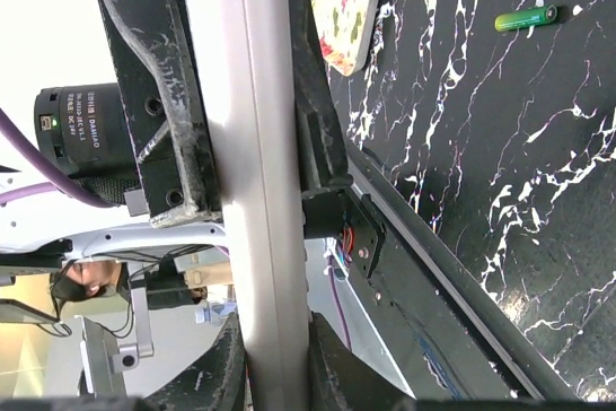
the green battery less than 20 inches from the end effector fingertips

Yes

